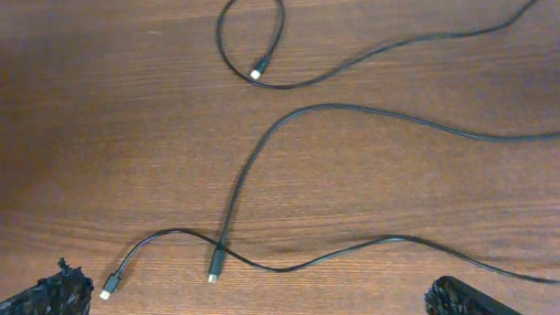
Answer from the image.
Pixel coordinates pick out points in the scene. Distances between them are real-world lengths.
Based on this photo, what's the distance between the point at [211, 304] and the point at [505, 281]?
roughly 25.0cm

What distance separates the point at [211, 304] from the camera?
roughly 31.9cm

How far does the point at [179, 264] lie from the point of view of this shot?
roughly 33.4cm

